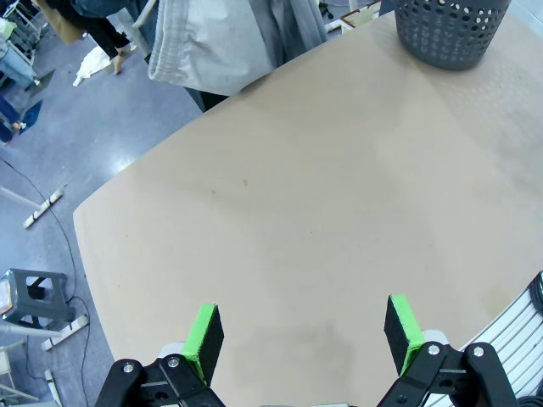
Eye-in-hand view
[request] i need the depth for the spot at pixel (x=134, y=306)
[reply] Roughly 47.8 cm.
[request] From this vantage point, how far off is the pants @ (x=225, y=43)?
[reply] About 45.4 cm.
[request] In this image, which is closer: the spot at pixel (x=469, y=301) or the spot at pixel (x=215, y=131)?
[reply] The spot at pixel (x=469, y=301) is nearer.
